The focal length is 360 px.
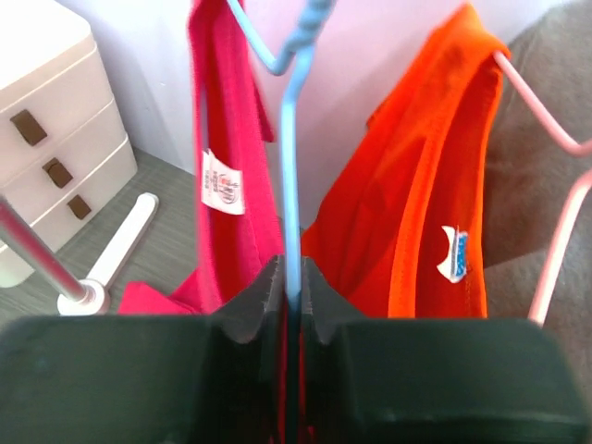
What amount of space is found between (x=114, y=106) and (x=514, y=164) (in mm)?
505

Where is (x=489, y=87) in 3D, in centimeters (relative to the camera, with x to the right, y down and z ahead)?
(10.7, -7.4, 19.9)

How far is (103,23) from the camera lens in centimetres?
46.3

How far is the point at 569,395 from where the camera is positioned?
0.031 m

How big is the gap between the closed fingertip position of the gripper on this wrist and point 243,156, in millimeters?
61

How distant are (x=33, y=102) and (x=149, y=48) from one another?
0.154 meters

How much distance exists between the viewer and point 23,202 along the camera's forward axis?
1.437 feet

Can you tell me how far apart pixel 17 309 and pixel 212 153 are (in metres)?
0.476

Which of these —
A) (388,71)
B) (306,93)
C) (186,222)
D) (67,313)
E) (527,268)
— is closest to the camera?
(527,268)

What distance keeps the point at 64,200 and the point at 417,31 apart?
483 mm

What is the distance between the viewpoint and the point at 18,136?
0.393 m

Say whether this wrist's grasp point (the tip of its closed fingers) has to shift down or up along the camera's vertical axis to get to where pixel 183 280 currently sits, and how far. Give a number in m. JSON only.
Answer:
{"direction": "down", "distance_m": 0.069}

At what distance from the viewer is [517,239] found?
0.622 ft

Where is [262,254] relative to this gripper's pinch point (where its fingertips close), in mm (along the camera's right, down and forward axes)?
(-14, -2, 26)

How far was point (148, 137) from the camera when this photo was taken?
61.6cm

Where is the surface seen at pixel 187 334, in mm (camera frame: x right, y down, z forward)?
(-12, 12, 38)

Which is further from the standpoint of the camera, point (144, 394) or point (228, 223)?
point (228, 223)

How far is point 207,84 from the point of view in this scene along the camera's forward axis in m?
0.175

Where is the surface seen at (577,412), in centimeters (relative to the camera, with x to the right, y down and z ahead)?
(2.3, 1.6, 3.0)

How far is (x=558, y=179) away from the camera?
18.3 cm

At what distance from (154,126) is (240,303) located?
1.848ft

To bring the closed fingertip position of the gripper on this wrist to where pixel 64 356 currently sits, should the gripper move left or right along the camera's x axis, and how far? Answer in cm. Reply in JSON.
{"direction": "left", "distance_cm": 1.8}

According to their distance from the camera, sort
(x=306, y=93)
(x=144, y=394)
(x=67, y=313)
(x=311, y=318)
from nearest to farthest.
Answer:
(x=144, y=394), (x=311, y=318), (x=306, y=93), (x=67, y=313)

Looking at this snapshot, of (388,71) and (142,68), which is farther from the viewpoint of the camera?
(142,68)

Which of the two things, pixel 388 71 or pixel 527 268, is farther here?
pixel 388 71

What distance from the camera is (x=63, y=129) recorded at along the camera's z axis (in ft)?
1.441

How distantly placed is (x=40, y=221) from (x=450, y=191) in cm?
50.4
